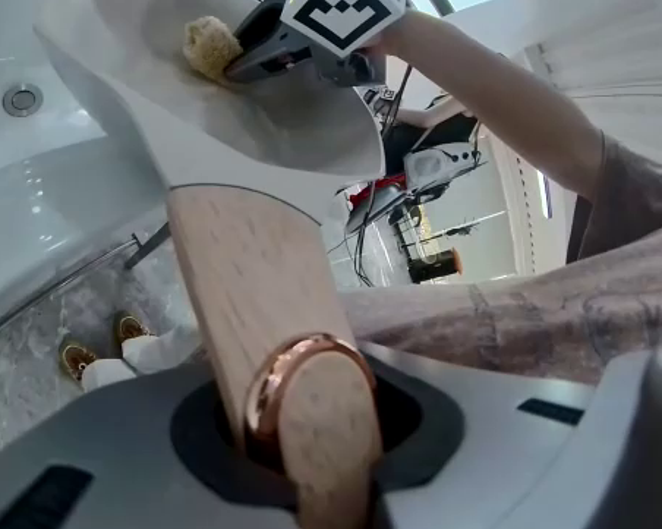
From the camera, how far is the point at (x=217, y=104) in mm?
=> 180 millimetres.
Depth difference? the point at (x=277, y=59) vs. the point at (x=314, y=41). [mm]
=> 30 millimetres.
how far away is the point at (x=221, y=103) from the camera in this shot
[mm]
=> 184 millimetres.
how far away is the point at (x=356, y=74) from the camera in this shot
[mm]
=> 174 millimetres.
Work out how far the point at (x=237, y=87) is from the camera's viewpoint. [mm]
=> 198 millimetres.
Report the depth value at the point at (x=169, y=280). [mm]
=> 793 millimetres.
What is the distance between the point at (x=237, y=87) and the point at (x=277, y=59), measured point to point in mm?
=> 81 millimetres.
